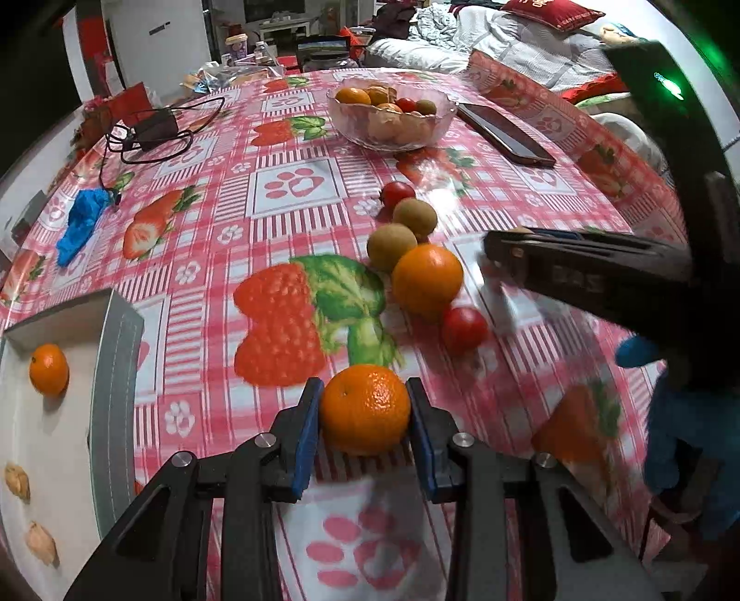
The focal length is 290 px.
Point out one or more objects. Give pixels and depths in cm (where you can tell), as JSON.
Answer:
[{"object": "blue cloth", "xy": [80, 225]}, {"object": "orange mandarin", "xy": [365, 415], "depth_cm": 8.7}, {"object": "white tray", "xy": [116, 365]}, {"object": "small mandarin", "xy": [49, 375]}]

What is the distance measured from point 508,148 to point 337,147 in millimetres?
181

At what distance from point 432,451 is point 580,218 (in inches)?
10.29

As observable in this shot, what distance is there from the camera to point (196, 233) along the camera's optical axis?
0.574ft

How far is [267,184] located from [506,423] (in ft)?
0.754

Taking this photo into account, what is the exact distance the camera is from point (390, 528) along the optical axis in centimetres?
9.5

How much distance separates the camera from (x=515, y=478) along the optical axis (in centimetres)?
5.9

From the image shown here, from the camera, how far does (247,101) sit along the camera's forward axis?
0.332m

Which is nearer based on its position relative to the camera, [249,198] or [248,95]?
[249,198]

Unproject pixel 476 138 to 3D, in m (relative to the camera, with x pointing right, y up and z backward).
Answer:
(0.128, 0.199, -0.257)

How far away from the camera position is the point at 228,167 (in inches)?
8.62

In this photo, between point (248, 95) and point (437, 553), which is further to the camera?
point (248, 95)

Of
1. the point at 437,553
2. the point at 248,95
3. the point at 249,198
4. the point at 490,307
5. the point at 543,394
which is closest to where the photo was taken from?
the point at 437,553

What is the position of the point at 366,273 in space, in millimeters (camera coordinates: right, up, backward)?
(2, 24, -158)

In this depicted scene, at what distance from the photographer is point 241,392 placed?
12.3cm

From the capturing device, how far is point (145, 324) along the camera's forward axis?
0.457ft

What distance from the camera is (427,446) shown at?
0.072m

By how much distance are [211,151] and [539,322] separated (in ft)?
1.106
